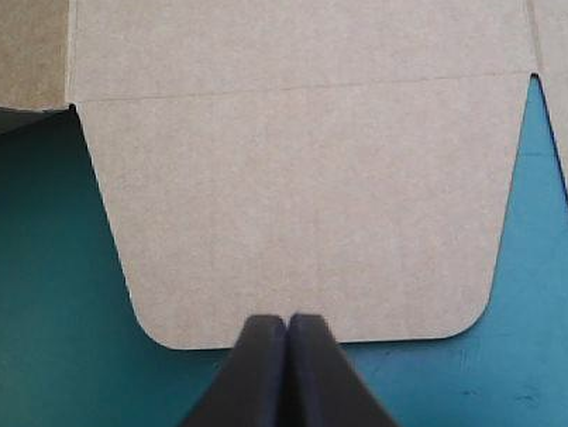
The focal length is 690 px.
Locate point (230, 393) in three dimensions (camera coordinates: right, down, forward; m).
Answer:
(-0.007, 0.023, 0.092)

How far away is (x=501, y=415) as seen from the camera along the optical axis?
240mm

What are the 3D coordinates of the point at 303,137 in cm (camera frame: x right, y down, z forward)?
(0.8, -3.0, 27.4)

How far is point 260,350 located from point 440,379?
0.520 feet

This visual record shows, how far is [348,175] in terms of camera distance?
0.882 feet

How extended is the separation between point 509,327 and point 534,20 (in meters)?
0.119

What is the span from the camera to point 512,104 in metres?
0.257

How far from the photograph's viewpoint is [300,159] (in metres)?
0.273

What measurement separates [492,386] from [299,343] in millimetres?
158

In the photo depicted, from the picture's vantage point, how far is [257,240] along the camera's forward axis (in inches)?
10.60

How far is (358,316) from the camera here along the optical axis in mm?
256

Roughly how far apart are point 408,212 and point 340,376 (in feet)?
0.562

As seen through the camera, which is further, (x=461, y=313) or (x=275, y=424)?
(x=461, y=313)

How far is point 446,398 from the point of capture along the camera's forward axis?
0.245m

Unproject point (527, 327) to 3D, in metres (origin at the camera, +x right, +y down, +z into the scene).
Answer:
(0.084, 0.039, 0.245)

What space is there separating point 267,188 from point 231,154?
0.020 m

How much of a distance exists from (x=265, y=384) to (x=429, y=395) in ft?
0.541

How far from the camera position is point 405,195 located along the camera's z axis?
0.263 m

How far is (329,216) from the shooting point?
0.876 ft

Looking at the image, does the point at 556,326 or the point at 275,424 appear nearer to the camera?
the point at 275,424
